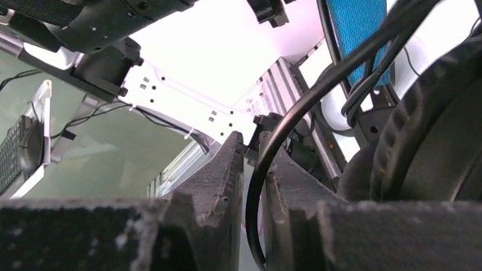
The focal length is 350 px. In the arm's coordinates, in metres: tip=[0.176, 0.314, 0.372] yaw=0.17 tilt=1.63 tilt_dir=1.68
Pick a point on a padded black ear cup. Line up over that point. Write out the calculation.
Padded black ear cup: pixel (457, 68)
Spot straight below the gripper: (270, 149)
Gap right in the image: about 0.080 m
Gap up in the image: about -0.017 m (as if seen from straight overhead; perspective puts the point's pixel above the landing spot)
Image right, in the arm's axes = (cos(yaw), sin(yaw)) = (cos(0.17), sin(0.17)) = (0.986, 0.169)
Image up, in the arm's axes = (-sin(yaw), cos(yaw)) = (-0.169, 0.986)
Move = gap right * image right + gap up * image up = 0.080 * (0.986, 0.169) + (-0.017) * (-0.169, 0.986) = (0.082, -0.003) m
New position = tip + move = (0.176, 0.314) + (0.082, -0.003) = (0.258, 0.311) m
Distance to move = sqrt(0.082^2 + (-0.003)^2) = 0.082 m
Lined up before moving (within 0.02 m)? 0.082 >= 0.02, so no
